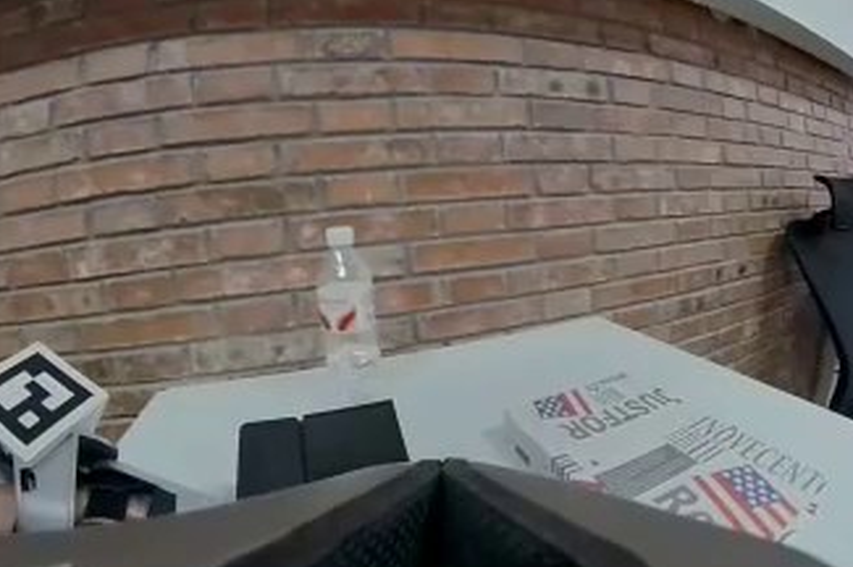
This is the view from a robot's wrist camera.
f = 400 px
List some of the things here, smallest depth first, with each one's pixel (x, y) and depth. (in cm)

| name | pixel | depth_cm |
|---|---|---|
| black case | [274, 455] | 25.4 |
| white book | [654, 444] | 31.2 |
| clear plastic bottle | [345, 282] | 46.5 |

